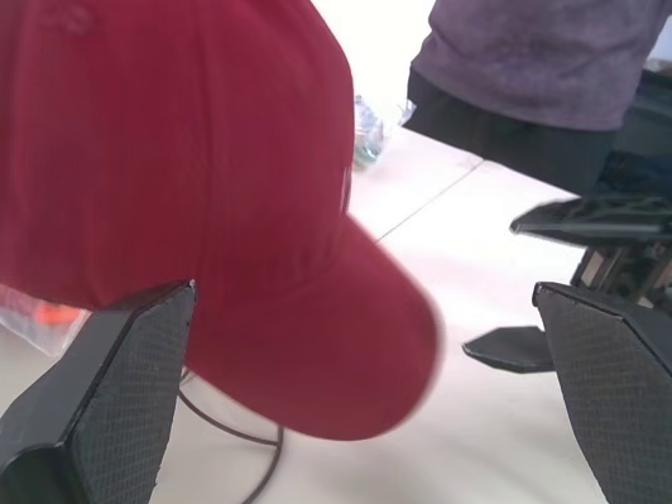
**Question:** Give me the depth of point (485,114). [cm] Roughly is fine.
**Answer:** Around 89 centimeters

**Question:** depth of point (325,264)
[cm] Roughly is fine.
**Answer:** Around 14 centimeters

**Question:** Is point (632,222) at a shallower depth than point (152,384)? Yes or no?
**Answer:** No

**Question:** How far into the scene is point (284,456), counting from the camera in cm? Roughly is fine.
**Answer:** Around 32 centimeters

**Question:** which one is more distant point (169,373) or point (44,469)
**Answer:** Point (169,373)

